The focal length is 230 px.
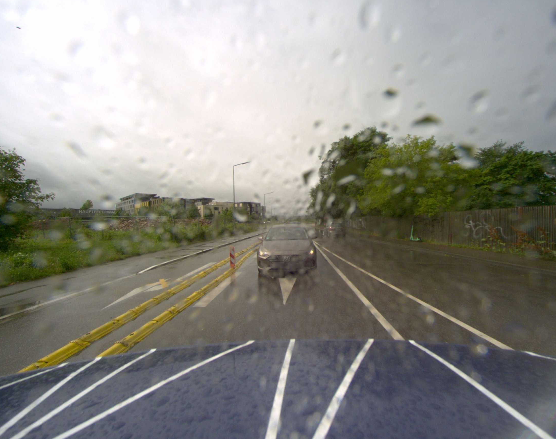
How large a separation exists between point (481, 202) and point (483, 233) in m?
42.7

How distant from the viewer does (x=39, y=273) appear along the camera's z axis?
7325 millimetres

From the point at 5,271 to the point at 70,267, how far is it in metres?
1.32

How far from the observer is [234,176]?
28193 millimetres

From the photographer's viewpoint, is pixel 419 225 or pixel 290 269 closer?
pixel 290 269

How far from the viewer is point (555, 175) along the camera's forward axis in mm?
42163

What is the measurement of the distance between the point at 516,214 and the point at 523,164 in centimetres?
5675

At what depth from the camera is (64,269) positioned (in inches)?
311

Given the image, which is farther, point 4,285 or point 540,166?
point 540,166

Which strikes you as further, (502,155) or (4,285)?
(502,155)

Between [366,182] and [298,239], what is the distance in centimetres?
1645

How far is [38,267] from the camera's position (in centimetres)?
766

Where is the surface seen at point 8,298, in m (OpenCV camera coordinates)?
(-6.38, 1.88, 5.96)

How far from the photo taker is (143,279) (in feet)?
24.6

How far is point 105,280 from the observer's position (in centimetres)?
748

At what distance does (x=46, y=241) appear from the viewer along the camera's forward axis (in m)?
18.4

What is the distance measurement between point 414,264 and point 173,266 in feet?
31.1

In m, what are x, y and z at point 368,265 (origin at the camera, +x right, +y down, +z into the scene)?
(3.51, 1.75, 8.61)

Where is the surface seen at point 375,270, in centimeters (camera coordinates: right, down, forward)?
(342, 176, 783)

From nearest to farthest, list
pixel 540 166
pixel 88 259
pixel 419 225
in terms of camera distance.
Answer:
pixel 88 259
pixel 419 225
pixel 540 166

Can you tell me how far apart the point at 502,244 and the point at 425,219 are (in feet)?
19.4

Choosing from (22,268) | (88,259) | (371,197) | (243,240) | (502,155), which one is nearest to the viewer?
(22,268)

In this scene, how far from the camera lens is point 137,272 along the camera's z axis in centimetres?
822
